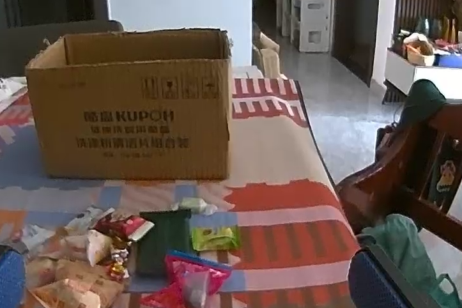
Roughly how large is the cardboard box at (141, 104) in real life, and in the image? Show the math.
True size ≈ 22.7 cm
Edge pixels: (32, 104), (231, 104)
Apparent size = 231 - 32 = 199 px
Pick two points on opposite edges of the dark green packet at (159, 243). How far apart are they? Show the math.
True size ≈ 5.2 cm
Edge pixels: (136, 243), (191, 243)
Apparent size = 191 - 136 = 55 px
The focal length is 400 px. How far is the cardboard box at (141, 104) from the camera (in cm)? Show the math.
Depth = focal length * true size / apparent size = 400 * 22.7 / 199 = 45.6 cm
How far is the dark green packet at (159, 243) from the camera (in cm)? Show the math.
Depth = focal length * true size / apparent size = 400 * 5.2 / 55 = 37.8 cm
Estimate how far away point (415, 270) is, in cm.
44.9
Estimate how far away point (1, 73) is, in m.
0.927
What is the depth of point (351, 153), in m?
1.941
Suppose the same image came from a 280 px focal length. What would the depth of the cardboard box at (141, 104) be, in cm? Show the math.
Depth = focal length * true size / apparent size = 280 * 22.7 / 199 = 31.9 cm
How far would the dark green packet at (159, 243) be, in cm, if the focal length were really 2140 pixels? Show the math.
Depth = focal length * true size / apparent size = 2140 * 5.2 / 55 = 202.3 cm
